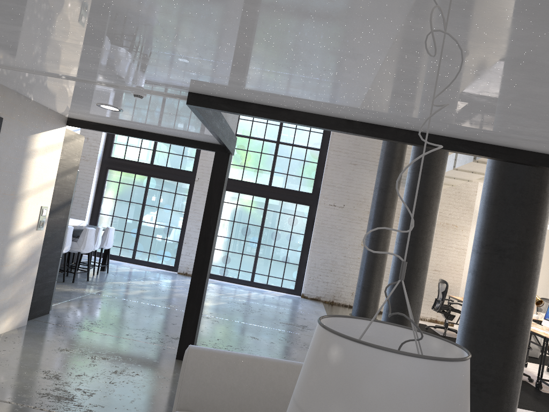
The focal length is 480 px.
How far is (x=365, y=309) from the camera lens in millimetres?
9816

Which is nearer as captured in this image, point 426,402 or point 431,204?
point 426,402

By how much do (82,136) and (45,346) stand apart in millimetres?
2521

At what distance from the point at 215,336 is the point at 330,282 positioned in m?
5.53

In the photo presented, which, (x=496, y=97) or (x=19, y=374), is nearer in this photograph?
(x=496, y=97)

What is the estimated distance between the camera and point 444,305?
10065mm

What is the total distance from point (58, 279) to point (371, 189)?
7014mm

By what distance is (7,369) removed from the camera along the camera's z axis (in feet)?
12.6

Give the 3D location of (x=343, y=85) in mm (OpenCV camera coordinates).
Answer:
(348, -642, 2381)

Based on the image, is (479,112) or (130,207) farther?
(130,207)

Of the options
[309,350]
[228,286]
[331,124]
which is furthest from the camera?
[228,286]

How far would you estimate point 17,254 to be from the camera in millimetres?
4704

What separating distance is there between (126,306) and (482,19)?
643 cm

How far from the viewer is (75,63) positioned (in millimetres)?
2918

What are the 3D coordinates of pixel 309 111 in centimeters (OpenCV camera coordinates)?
(22, -65, 303)

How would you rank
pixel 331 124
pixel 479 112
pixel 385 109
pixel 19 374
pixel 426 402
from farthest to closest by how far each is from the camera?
1. pixel 19 374
2. pixel 331 124
3. pixel 385 109
4. pixel 479 112
5. pixel 426 402

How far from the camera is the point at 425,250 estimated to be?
267 inches

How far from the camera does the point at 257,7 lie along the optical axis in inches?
67.3

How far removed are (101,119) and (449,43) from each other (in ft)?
13.2

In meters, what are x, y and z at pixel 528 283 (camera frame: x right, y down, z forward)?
(1.97, 0.54, 3.69)

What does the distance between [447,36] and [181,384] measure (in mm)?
2039

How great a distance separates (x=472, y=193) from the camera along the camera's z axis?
11205 mm

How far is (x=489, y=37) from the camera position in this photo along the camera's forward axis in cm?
161
